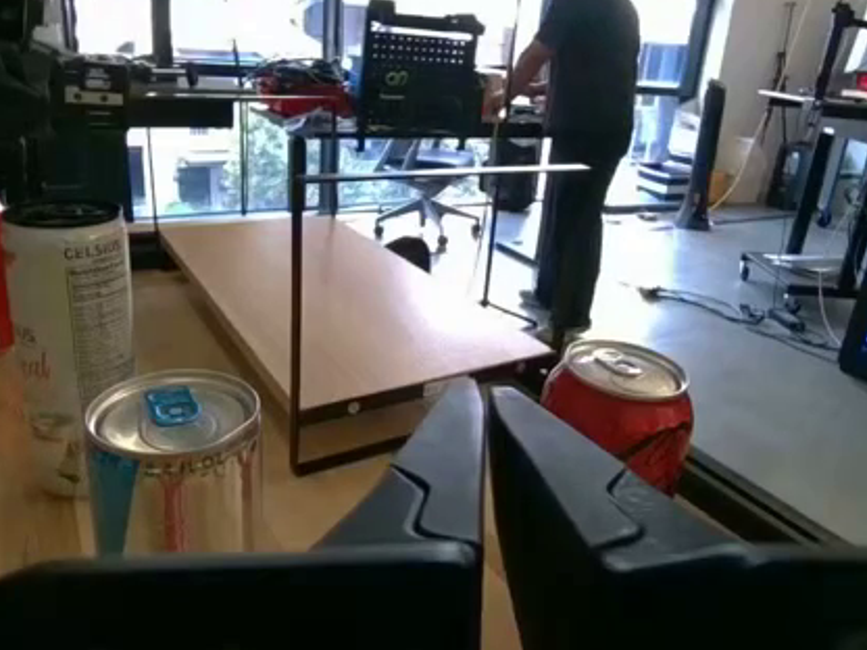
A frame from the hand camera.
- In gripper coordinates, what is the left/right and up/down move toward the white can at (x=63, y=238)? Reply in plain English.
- The gripper should go 18.4 centimeters left and 2.9 centimeters down.
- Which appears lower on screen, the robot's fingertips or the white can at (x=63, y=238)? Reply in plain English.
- In the photo, the robot's fingertips appear lower than the white can at (x=63, y=238).
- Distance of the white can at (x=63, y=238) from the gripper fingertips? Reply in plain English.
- Roughly 27.8 centimeters.
